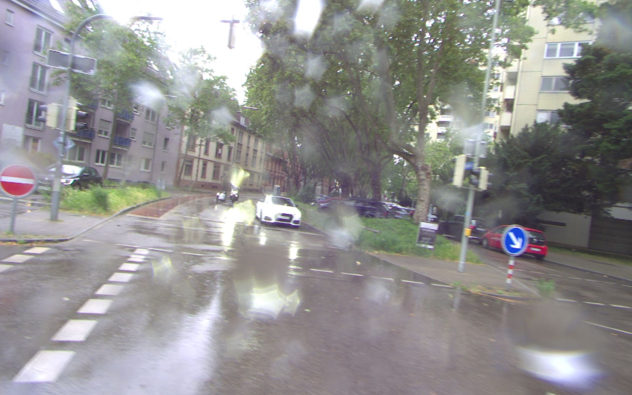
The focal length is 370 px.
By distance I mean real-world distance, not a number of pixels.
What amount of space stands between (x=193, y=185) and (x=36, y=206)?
46.7 m

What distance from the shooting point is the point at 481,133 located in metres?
10.3

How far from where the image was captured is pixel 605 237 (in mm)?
30233

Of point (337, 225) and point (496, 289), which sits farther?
point (337, 225)

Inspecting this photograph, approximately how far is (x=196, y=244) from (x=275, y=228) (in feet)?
22.6

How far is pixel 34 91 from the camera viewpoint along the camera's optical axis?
92.7 ft

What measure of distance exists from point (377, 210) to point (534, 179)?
39.9 feet

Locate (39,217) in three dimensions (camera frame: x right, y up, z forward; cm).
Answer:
(-539, -38, 709)

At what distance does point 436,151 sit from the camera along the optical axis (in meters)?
67.8

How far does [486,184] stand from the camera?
1035cm

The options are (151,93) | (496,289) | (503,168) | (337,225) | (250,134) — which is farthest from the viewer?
(250,134)

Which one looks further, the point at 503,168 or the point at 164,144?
the point at 164,144

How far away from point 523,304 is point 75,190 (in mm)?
9456

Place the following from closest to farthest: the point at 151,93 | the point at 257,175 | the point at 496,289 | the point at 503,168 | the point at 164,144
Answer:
1. the point at 496,289
2. the point at 503,168
3. the point at 151,93
4. the point at 164,144
5. the point at 257,175

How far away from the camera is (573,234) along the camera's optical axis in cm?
2981

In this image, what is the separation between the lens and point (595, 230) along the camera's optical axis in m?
30.5

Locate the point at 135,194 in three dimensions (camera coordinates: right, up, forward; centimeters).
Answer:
(-851, 12, 1725)

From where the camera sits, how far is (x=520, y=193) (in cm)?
2512

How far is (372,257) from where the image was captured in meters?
12.5

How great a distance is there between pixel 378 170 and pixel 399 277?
57.7 feet

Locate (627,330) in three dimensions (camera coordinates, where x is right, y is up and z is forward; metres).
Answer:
(5.55, -2.28, 6.51)

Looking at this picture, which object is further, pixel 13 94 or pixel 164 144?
pixel 164 144

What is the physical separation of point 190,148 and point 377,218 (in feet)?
127
